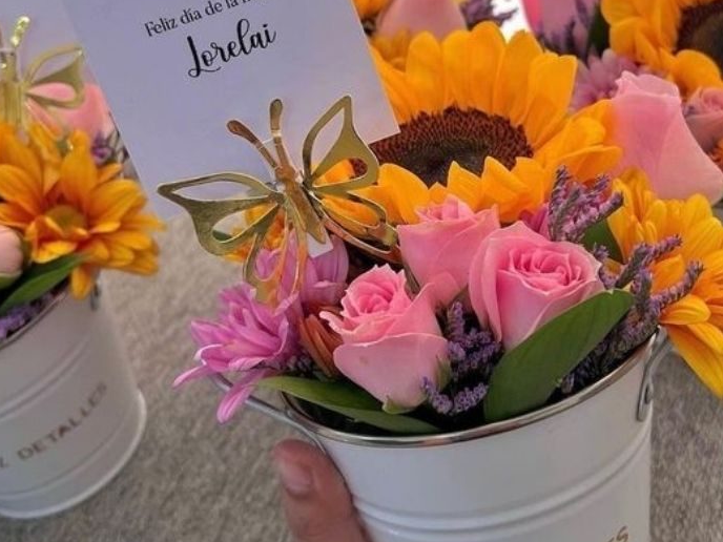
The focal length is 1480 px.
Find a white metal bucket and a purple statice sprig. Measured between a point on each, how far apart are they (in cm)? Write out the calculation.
White metal bucket: at (516, 534), depth: about 52.2 cm
Purple statice sprig: at (465, 365), depth: about 48.4 cm
Difference in the image plane: about 6.4 cm
Depth difference = 52.2 - 48.4 = 3.8 cm
Straight-line distance = sqrt(difference in the image plane^2 + depth difference^2) = sqrt(6.4^2 + 3.8^2) = 7.4 cm
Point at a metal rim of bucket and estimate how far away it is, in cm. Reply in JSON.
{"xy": [481, 431], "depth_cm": 48.3}
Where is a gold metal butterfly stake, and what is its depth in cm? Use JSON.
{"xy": [292, 201], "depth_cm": 49.3}
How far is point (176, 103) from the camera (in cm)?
48.7
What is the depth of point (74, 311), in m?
0.684
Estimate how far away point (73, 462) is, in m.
0.714
